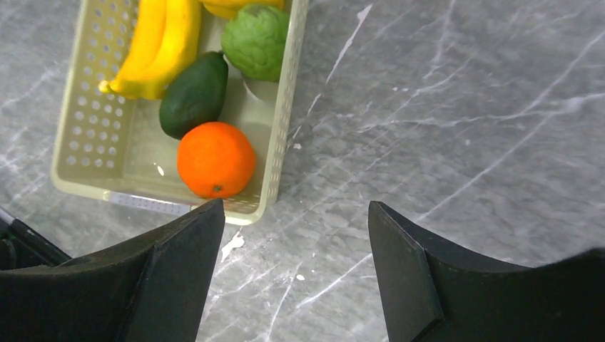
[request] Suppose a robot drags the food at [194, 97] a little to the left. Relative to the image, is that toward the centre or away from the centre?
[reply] away from the centre
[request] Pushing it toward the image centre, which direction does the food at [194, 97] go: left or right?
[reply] right
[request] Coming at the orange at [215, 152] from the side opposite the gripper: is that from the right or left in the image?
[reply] left
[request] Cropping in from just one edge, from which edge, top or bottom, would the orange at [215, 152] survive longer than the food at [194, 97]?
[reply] top
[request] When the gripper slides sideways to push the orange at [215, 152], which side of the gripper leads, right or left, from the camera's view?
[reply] left
